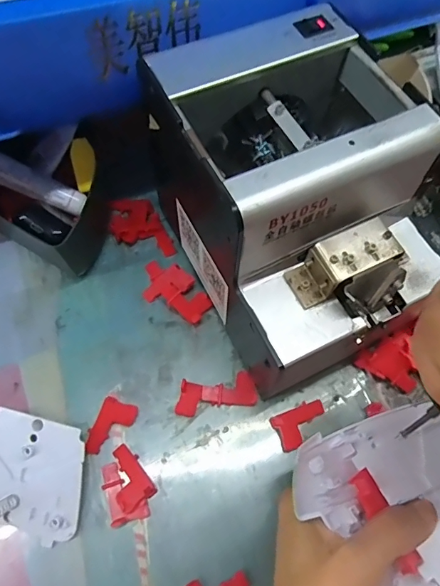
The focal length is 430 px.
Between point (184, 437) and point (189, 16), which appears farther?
point (184, 437)

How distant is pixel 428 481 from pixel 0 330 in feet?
0.972

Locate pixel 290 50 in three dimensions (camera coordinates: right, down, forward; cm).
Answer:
(4.0, -13.7, 24.2)

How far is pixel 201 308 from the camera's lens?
321 millimetres

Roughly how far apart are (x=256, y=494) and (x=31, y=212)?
24.7 cm

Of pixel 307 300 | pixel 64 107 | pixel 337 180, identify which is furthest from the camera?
pixel 64 107

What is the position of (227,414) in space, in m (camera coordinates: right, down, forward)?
(0.005, 0.084, 0.296)

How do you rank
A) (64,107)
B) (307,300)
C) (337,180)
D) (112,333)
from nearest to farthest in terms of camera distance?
(337,180) < (307,300) < (64,107) < (112,333)

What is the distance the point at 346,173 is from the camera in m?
0.209

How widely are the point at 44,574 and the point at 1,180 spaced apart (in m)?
0.264

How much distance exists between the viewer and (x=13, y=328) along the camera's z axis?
1.045 ft

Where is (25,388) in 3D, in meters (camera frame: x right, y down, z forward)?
(-0.136, 0.067, 0.300)

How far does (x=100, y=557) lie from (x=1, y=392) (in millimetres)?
126

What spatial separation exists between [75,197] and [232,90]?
5.94 inches

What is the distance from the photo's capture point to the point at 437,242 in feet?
1.184

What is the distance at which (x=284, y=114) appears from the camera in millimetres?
240

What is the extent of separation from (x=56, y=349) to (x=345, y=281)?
0.688 ft

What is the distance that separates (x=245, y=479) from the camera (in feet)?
0.916

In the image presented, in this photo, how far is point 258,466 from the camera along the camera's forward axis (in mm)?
283

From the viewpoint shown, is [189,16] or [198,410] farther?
[198,410]

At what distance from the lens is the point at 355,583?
18.9 centimetres

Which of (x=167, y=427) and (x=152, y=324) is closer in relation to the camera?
(x=167, y=427)

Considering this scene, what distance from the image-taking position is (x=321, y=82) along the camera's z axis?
0.888 feet
